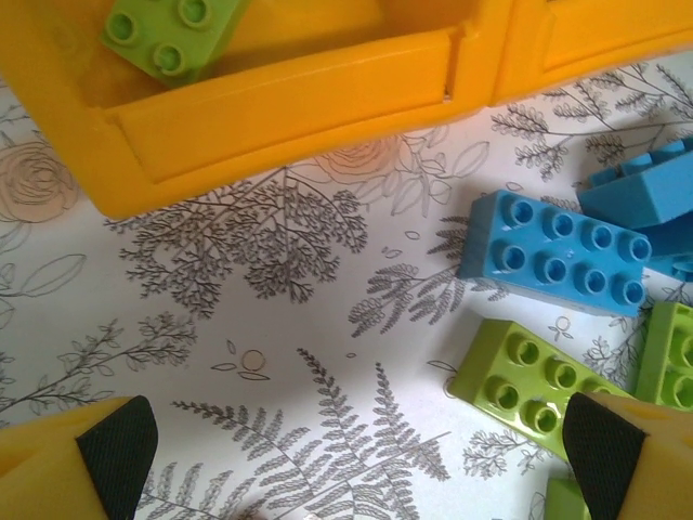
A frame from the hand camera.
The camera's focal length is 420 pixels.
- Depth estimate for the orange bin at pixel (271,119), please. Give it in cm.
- 11.2 cm
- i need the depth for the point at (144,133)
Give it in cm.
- 10.3 cm
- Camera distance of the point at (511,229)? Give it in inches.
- 5.7 in
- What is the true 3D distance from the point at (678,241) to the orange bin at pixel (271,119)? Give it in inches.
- 5.9 in
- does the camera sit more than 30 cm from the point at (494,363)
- No
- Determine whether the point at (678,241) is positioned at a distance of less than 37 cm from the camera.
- Yes
